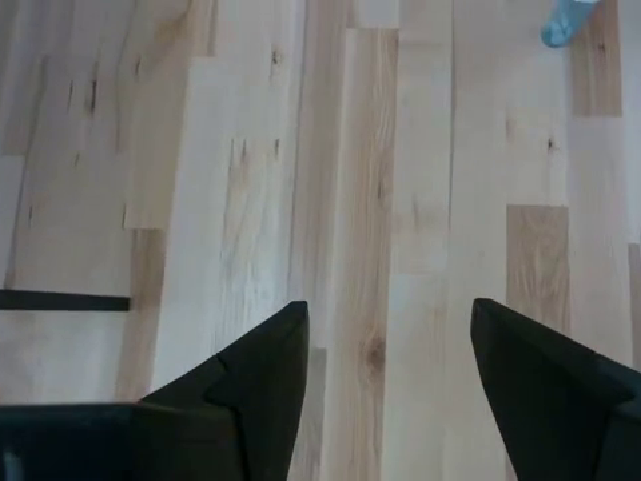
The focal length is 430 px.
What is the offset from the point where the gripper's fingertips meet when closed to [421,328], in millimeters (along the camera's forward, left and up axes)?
(208, -57, -45)

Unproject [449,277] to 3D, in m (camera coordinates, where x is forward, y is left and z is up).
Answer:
(0.319, -0.097, -0.028)

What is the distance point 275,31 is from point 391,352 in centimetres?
28.0

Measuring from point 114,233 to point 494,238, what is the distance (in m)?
0.300

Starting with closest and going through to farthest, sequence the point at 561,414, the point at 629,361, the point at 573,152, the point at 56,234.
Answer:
the point at 561,414 → the point at 629,361 → the point at 573,152 → the point at 56,234

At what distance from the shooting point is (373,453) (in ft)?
1.006

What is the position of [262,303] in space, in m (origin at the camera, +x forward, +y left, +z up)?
(0.334, 0.044, -0.048)

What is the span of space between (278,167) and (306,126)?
4.1cm

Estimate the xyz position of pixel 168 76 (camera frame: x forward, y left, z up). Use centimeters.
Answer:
(37.5, 12.7, 13.8)

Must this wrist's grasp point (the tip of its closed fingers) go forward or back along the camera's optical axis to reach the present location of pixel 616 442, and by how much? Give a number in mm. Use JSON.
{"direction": "back", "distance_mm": 55}

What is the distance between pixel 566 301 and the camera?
0.306 metres

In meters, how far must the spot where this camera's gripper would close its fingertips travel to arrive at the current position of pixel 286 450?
0.040

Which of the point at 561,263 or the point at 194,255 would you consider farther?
the point at 194,255

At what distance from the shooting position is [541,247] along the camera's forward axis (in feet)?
1.030

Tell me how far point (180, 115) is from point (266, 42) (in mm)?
95

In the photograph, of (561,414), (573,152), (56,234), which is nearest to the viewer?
(561,414)

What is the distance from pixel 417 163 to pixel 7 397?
1.201ft

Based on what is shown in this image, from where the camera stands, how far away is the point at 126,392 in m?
0.336

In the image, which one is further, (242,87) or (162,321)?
(242,87)

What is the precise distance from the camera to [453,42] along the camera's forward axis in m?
0.349

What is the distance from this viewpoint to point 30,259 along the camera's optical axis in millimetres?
363

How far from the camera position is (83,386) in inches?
13.43

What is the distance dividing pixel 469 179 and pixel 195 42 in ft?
0.846

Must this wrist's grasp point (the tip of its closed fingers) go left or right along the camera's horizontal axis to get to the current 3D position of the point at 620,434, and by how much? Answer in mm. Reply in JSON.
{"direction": "right", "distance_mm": 21}

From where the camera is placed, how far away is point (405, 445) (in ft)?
1.000

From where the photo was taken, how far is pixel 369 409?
312 millimetres
